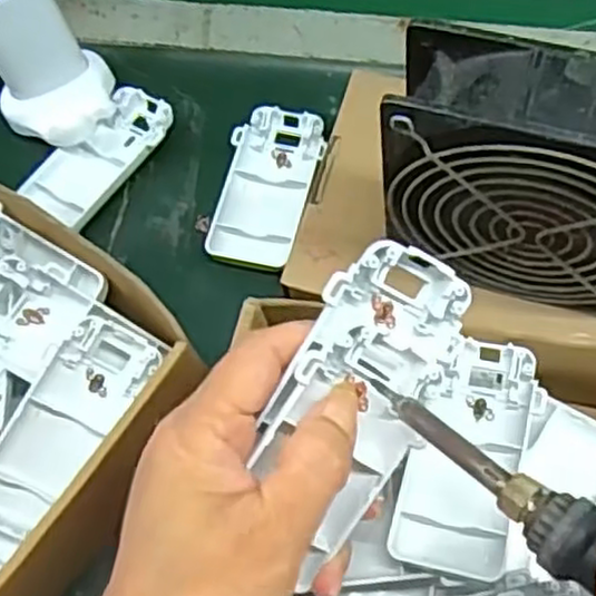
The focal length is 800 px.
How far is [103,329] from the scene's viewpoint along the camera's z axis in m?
0.363

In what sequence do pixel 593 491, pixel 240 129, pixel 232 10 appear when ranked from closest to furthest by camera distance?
pixel 593 491, pixel 240 129, pixel 232 10

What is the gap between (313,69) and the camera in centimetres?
47.6

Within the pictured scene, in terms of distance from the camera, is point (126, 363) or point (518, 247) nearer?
point (518, 247)

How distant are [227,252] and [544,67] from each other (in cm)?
20.9

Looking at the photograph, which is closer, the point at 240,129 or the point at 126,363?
the point at 126,363

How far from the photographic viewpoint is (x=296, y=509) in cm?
24.6

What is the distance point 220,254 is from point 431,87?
176 millimetres

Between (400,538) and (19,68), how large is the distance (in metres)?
0.317

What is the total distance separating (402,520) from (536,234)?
122 mm

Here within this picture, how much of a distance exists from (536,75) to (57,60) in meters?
0.288

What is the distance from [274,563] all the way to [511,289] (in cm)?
16.8

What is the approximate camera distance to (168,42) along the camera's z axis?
487 millimetres

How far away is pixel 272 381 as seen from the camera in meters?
0.272

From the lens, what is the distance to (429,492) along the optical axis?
0.316m

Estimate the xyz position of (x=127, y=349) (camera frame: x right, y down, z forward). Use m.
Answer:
(-0.076, 0.023, 0.370)

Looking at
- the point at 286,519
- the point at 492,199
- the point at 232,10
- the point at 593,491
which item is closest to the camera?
the point at 286,519

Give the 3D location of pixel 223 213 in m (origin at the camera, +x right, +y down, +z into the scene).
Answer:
(-0.039, -0.045, 0.433)

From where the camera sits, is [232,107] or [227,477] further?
[232,107]

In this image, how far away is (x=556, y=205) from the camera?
28.1 cm

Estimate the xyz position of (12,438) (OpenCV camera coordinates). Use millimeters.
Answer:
(-121, 59, 358)

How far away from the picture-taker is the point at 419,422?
0.834ft

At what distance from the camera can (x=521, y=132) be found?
10.11 inches
